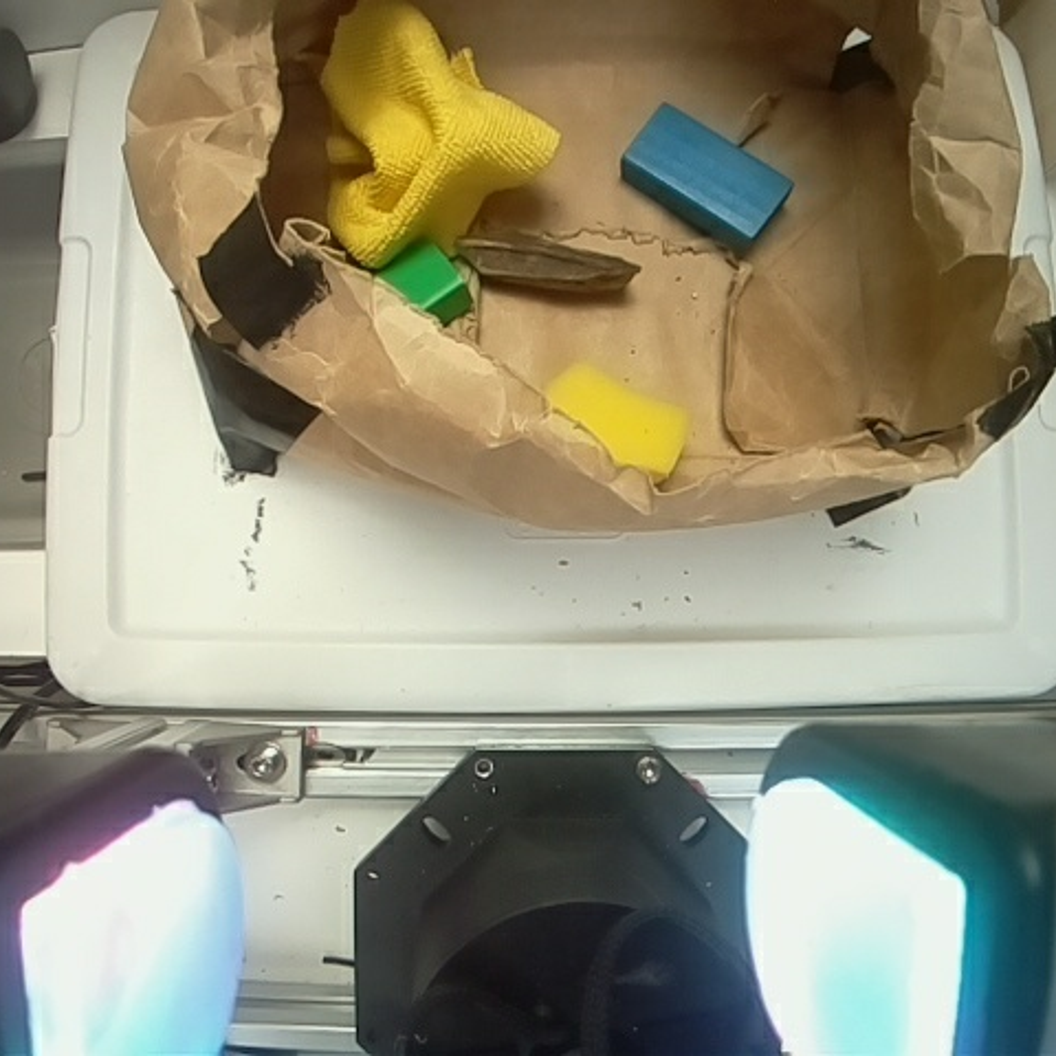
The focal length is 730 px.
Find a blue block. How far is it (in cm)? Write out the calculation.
Position in the image: (702, 177)
Edge pixels: (638, 134), (772, 223)
Size in pixels = sqrt((772 - 638)^2 + (223 - 134)^2) = 161 px
Actual size ≈ 6.2 cm
Distance from the camera = focal length * actual size / size in pixels = 730 * 6.2 / 161 = 28.1 cm
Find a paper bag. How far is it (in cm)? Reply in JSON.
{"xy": [454, 405], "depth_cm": 16.4}
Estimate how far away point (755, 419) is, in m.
0.277
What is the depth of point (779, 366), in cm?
27.9
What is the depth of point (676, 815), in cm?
25.8
